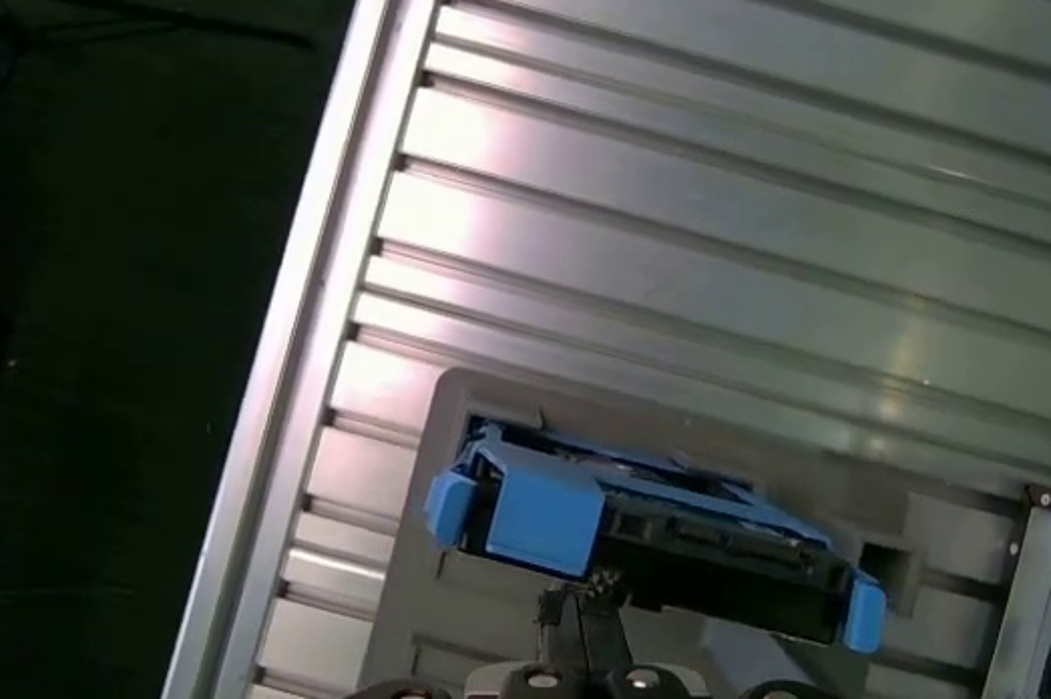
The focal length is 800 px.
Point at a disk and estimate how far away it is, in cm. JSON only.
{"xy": [688, 533], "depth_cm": 20.3}
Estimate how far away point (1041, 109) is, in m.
0.365
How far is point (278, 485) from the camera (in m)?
0.353
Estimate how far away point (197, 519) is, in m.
1.127
